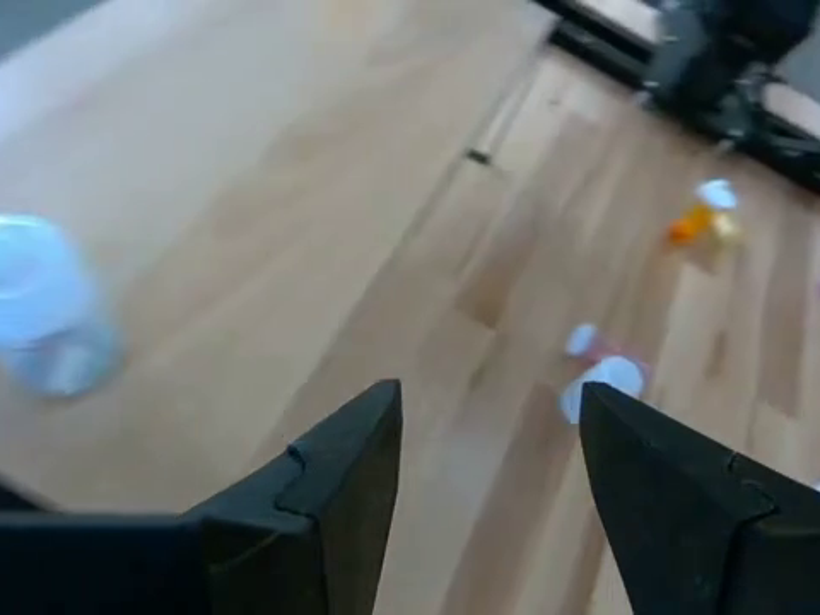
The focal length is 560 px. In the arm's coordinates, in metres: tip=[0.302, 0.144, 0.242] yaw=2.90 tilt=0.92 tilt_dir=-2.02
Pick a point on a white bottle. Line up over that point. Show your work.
White bottle: pixel (12, 299)
Going straight down, the gripper lands at: (401, 516)
Gap right in the image ≈ -0.117 m
Gap up in the image ≈ 0.036 m
Image right, in the arm's axes = (cos(yaw), sin(yaw)) = (cos(2.90), sin(2.90)) = (-0.971, 0.239)
Image up, in the arm's axes = (-sin(yaw), cos(yaw)) = (-0.239, -0.971)
Move = gap right × image right + gap up × image up = -0.117 × (-0.971, 0.239) + 0.036 × (-0.239, -0.971) = (0.105, -0.063) m
Goal = tip + move = (0.302, 0.144) + (0.105, -0.063) = (0.407, 0.081) m
Length of the move = √(0.105² + (-0.063)²) = 0.122 m
Lined up before moving (within 0.02 m)? 0.122 ≥ 0.02, so no
